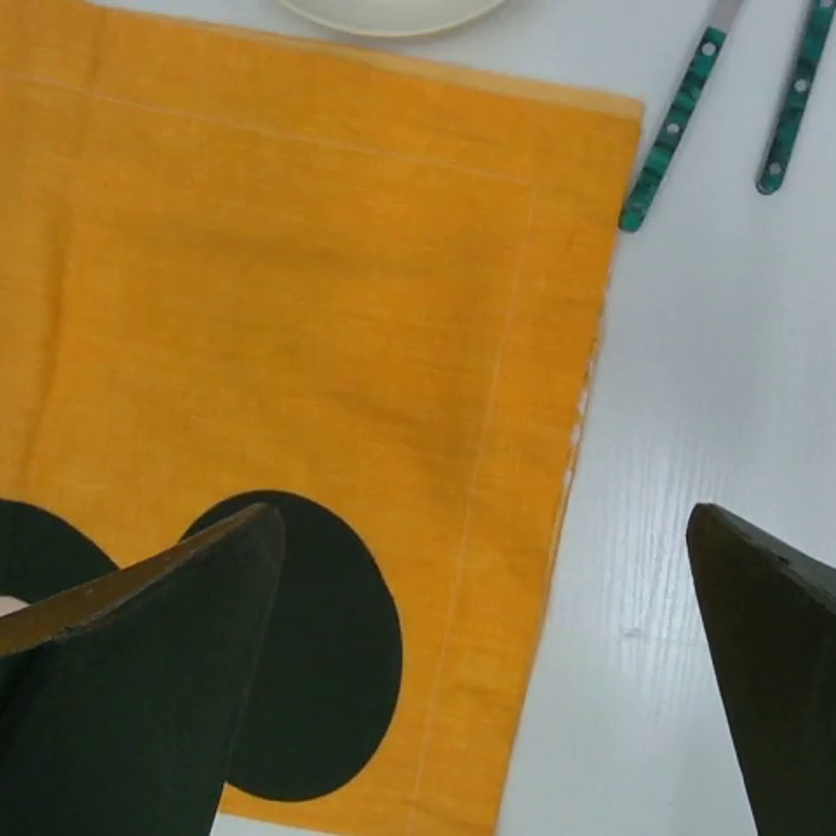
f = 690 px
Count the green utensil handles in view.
Two green handles.
Tell me the along-axis distance from the gripper's tips to the spot seen at x=795, y=96.
~279 millimeters
how far forward must the claw go to be level with the spot seen at x=673, y=131
~270 millimeters
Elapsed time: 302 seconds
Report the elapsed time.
The elapsed time is 302 seconds.
Side offset from my fingertips to the spot seen at x=673, y=131?
right by 97 millimeters
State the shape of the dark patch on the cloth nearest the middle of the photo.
It is a rounded oval.
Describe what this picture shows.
A gripper's dark fingers are above a white table with an orange cloth that has dark round shapes on it, two green-handled utensils and part of a pale dish.
